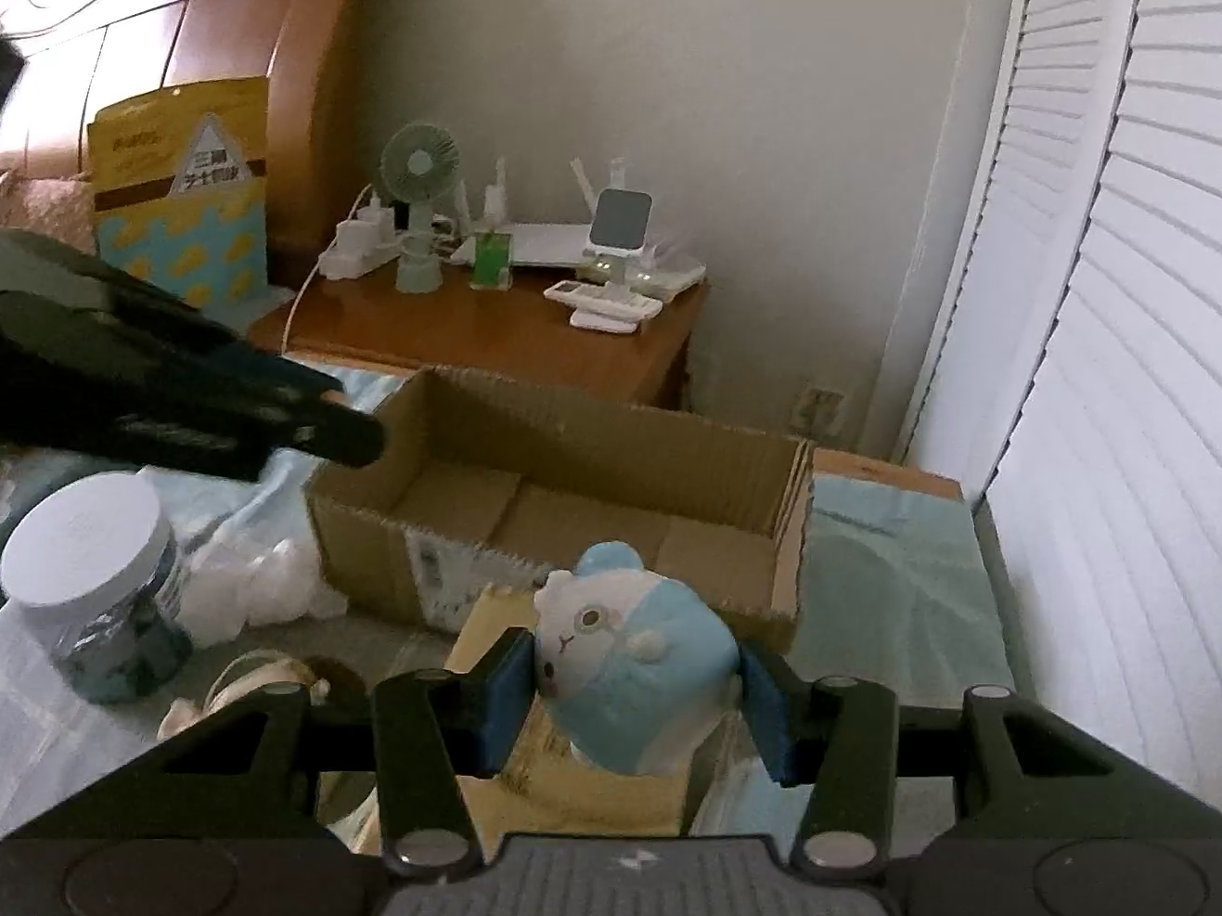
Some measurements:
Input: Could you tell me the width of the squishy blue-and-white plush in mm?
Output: 48
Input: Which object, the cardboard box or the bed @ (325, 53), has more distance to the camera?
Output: bed
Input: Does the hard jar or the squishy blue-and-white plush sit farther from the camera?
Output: hard jar
